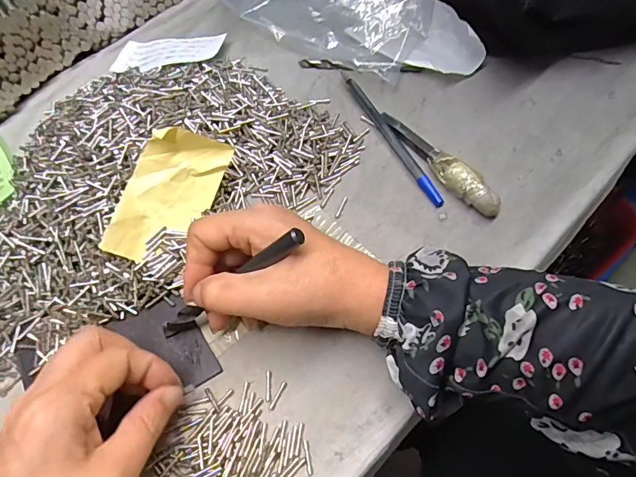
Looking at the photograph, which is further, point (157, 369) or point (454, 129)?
point (454, 129)

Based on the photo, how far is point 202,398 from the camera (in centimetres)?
26.4

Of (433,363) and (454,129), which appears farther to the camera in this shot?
(454,129)

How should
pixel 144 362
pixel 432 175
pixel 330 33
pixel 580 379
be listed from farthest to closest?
pixel 330 33 > pixel 432 175 > pixel 144 362 > pixel 580 379

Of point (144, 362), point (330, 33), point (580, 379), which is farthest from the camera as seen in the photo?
point (330, 33)

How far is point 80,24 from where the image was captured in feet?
1.221

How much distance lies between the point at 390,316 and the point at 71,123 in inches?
11.10

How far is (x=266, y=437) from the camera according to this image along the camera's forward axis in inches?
9.79

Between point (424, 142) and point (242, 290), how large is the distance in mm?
179

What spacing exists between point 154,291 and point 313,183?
0.130 m

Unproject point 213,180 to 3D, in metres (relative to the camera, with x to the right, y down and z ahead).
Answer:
(-0.073, -0.041, 0.309)

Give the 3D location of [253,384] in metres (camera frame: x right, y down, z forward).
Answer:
(-0.038, 0.088, 0.264)

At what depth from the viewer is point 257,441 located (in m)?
0.247

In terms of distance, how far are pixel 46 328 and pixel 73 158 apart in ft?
0.385

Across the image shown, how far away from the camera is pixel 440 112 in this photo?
0.336 metres

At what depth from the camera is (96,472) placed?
0.199 meters

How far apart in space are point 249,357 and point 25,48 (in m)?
0.305

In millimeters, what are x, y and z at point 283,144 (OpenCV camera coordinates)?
(-25, -69, 322)

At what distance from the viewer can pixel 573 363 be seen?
202mm

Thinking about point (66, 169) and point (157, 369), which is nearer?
point (157, 369)

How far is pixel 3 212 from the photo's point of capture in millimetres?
305

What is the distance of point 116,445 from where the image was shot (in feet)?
0.691

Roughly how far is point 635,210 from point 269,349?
3.100ft
